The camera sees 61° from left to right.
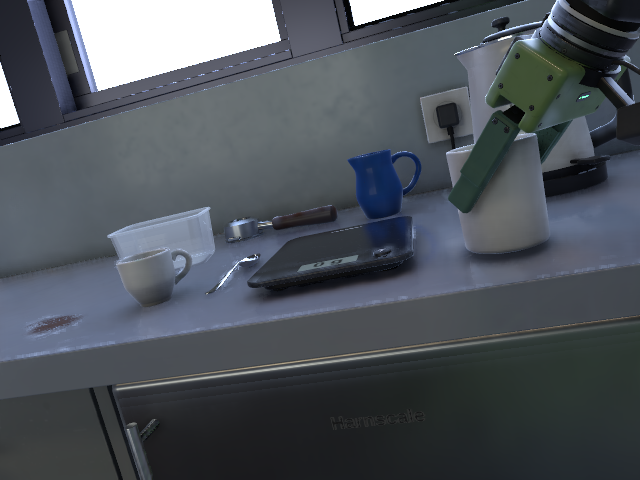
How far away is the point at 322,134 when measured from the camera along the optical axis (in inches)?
40.57

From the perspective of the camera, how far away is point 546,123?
0.41 m

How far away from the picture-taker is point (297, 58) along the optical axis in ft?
3.38

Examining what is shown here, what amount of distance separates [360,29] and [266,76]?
0.640 ft

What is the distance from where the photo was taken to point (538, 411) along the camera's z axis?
1.550 ft

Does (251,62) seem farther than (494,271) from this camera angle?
Yes

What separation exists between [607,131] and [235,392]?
0.59 metres

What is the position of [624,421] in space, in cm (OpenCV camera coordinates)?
(25.8, 15.4, 45.8)

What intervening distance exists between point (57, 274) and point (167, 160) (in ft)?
1.05

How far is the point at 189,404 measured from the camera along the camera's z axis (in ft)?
1.79

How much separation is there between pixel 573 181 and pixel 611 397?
0.32 m

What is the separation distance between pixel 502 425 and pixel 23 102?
45.45 inches

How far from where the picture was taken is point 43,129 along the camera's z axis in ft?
3.86

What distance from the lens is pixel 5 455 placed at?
639 millimetres

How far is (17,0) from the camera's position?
1122mm

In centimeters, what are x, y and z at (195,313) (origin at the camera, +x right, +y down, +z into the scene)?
(-12.4, 7.3, 54.2)

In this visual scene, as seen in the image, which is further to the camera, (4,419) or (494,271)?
(4,419)

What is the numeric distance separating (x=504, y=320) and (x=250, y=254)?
0.46 m

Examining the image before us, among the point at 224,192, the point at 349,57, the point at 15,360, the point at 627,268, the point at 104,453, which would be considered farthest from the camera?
the point at 224,192

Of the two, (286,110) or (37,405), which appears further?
(286,110)

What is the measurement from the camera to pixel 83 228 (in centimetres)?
118.6

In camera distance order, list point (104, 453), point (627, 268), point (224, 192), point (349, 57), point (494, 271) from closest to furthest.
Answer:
1. point (627, 268)
2. point (494, 271)
3. point (104, 453)
4. point (349, 57)
5. point (224, 192)

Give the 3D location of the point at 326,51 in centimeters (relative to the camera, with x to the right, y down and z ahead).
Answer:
(1.2, -35.3, 101.5)
